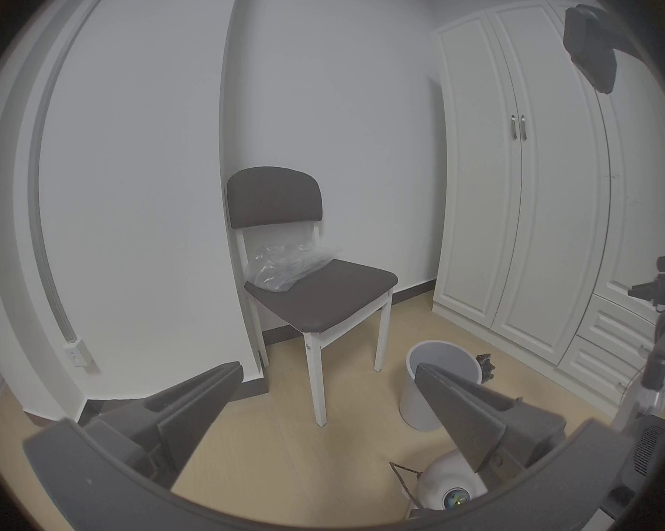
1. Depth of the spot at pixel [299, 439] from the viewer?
around 0.458 m
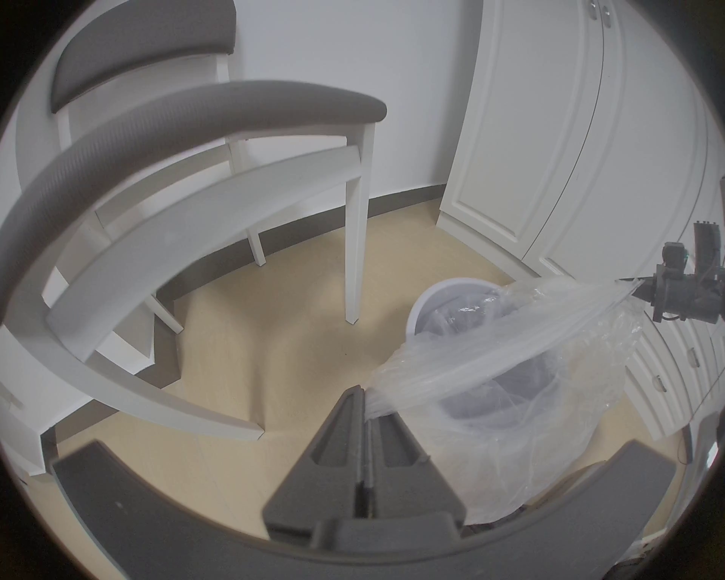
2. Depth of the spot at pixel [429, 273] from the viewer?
around 0.636 m
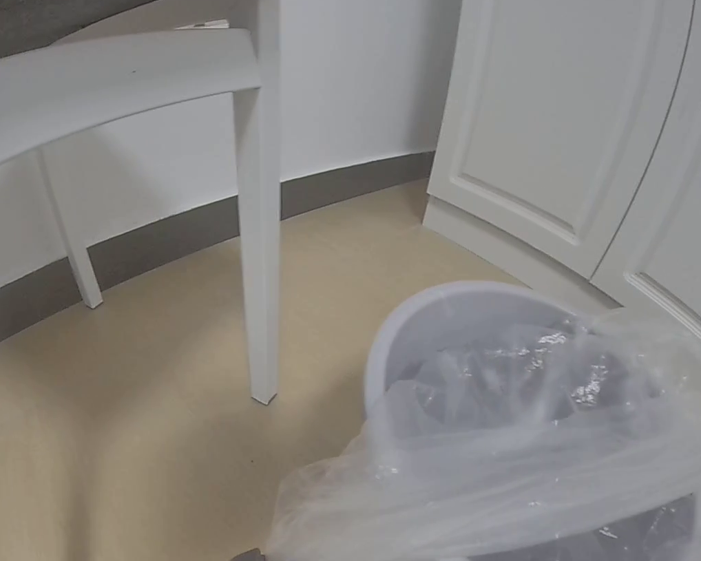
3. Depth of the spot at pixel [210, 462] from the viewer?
around 0.338 m
